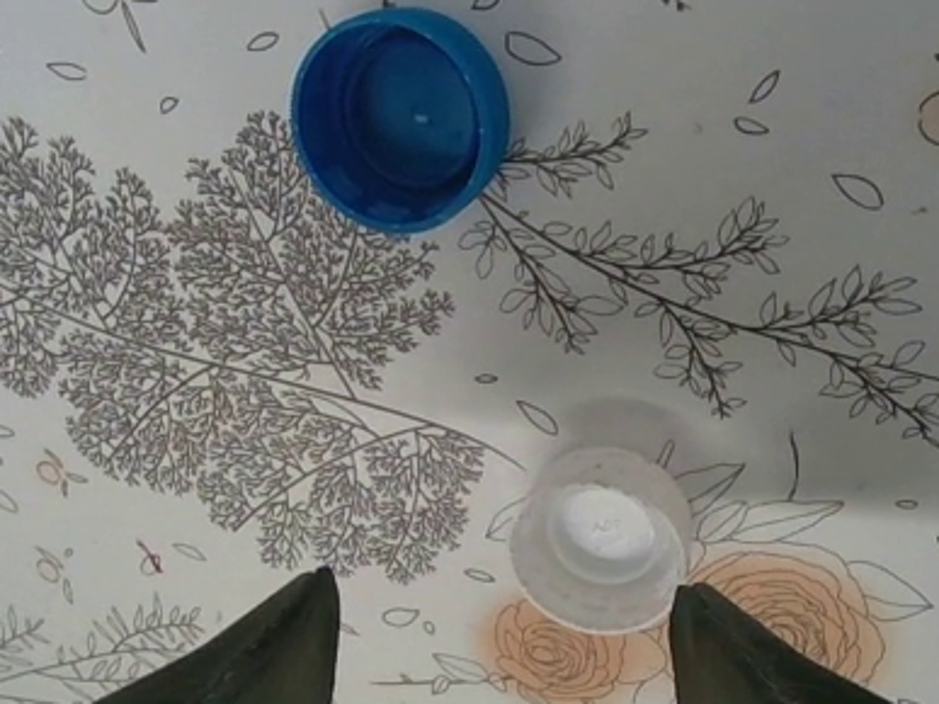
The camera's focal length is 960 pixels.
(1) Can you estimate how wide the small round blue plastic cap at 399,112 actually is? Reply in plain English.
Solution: It's about 3.1cm across.
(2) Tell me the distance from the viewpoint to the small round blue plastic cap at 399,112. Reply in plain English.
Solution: 14.8cm or so.
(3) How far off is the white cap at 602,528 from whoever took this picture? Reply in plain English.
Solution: 17.2cm or so.
